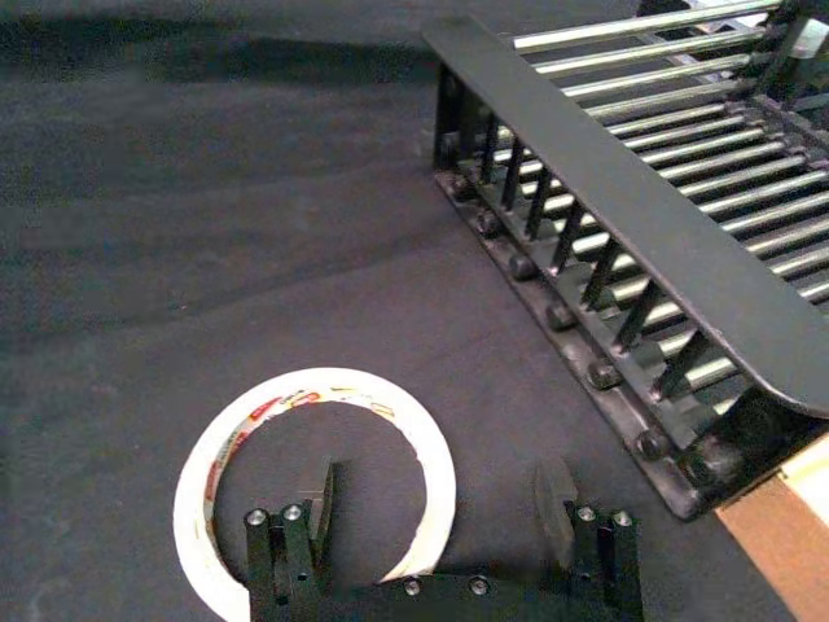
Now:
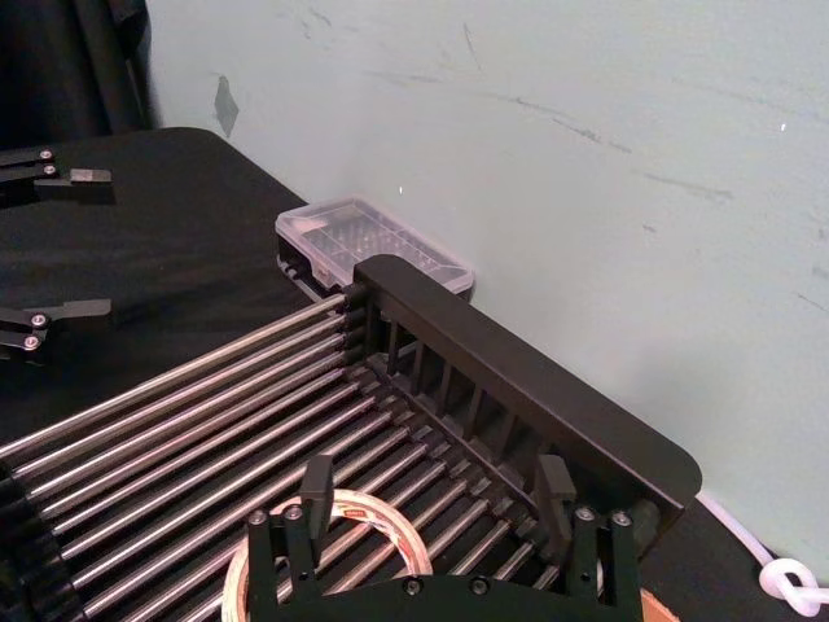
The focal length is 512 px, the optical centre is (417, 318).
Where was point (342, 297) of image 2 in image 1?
[776, 1]
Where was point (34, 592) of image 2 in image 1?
[497, 181]
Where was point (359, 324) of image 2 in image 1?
[771, 47]
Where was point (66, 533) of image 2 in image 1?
[499, 162]
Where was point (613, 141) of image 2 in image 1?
out of view
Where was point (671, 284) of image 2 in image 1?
out of view
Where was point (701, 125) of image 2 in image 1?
out of view
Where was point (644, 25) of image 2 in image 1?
out of view
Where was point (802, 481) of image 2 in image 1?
out of view
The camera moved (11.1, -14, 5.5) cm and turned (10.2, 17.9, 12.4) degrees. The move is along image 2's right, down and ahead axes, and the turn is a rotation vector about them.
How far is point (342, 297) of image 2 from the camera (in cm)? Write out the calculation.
Match in image 1: (776, 1)
Lens distortion: small
With the camera's turn undone = (776, 1) rotated by (-10.2, -17.9, -12.4) degrees = (507, 106)
Shift in y = 106 - 297 = -191 px
Pixels from centre = 106 - 318 = -212 px
Depth = (focal length · move down - pixels from centre · move ahead) / shift = (512 · (-14) - (-212) · 5.5) / (-191) = (-7168 - (-1166)) / (-191) = -6002 / (-191) = 31.4 cm
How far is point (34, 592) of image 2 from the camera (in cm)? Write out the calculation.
Match in image 1: (497, 181)
Lens distortion: small
With the camera's turn undone = (497, 181) rotated by (-10.2, -17.9, -12.4) degrees = (316, 278)
Shift in y = 278 - 592 = -314 px
Pixels from centre = 278 - 318 = -40 px
Depth = (focal length · move down - pixels from centre · move ahead) / shift = (512 · (-14) - (-40) · 5.5) / (-314) = (-7168 - (-220)) / (-314) = -6948 / (-314) = 22.1 cm
